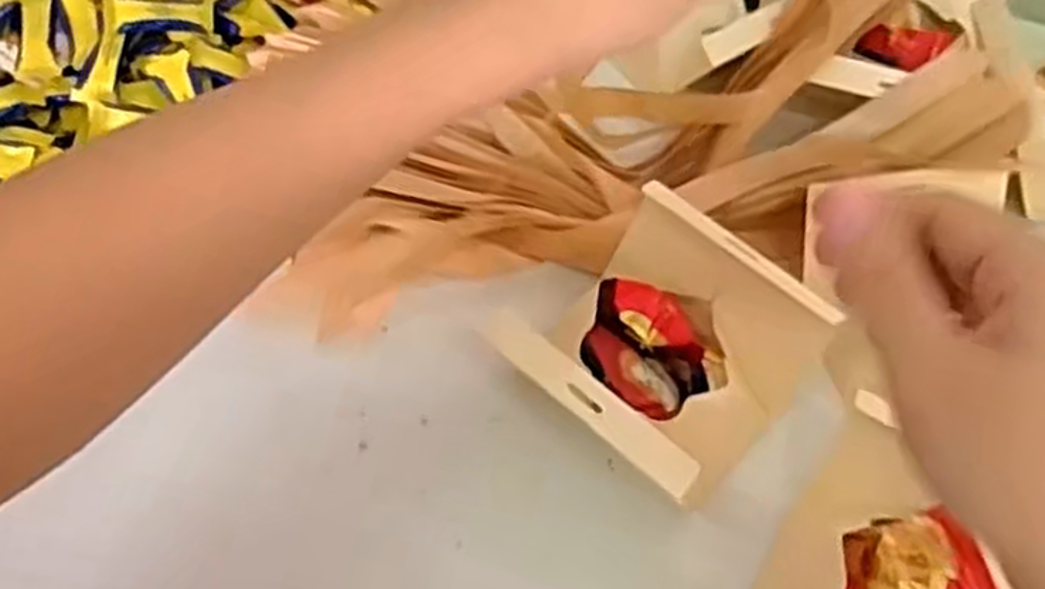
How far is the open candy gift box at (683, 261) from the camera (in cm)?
53.8
